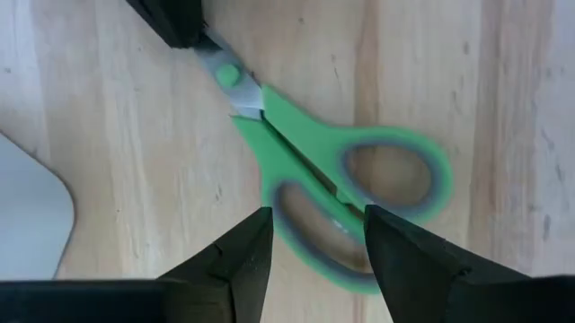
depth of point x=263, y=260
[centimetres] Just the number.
8.7

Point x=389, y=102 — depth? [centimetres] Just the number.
12.4

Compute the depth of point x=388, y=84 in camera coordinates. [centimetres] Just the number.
12.3

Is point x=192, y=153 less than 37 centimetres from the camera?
yes

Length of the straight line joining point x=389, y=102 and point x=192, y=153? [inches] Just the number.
4.0

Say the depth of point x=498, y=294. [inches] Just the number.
1.8

